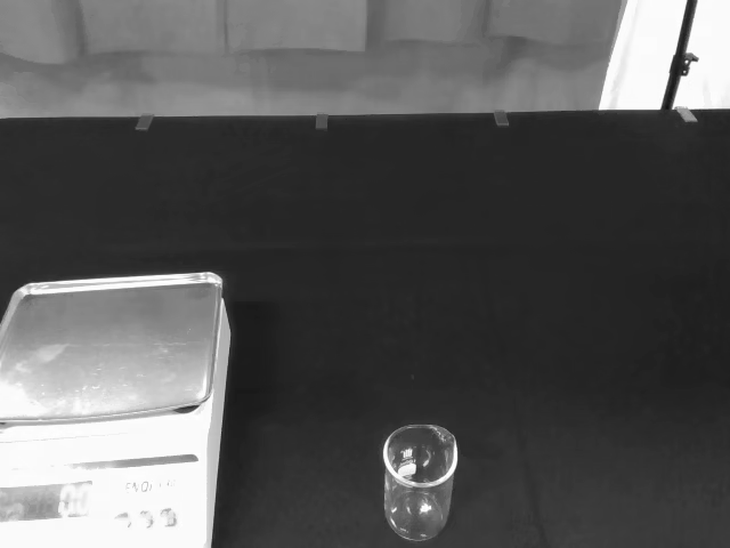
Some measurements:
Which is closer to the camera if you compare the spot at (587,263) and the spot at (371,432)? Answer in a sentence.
It's the spot at (371,432).
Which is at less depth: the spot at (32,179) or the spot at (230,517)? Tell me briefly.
The spot at (230,517), I think.
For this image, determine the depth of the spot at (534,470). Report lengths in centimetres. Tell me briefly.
Looks like 57.7 centimeters.
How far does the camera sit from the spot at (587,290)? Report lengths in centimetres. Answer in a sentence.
Its depth is about 74.8 centimeters.
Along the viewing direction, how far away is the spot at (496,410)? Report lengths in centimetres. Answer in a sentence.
The depth is 62.3 centimeters.
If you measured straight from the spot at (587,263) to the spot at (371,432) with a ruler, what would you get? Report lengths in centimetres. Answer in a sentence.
I get 33.7 centimeters.
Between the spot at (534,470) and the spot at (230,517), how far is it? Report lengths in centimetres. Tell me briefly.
Just about 24.6 centimeters.
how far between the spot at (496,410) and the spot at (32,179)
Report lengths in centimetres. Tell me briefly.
Looks like 65.7 centimeters.
